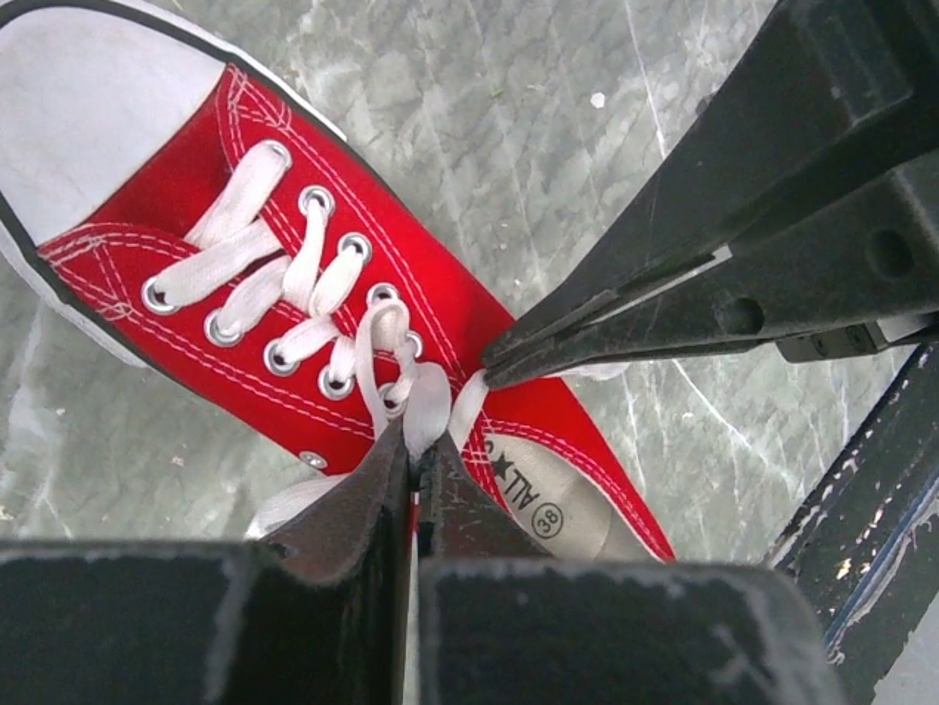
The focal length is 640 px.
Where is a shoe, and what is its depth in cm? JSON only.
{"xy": [169, 192], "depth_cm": 15.7}
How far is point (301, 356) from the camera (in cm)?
16.7
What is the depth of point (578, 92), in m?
0.26
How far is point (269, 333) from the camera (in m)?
0.17
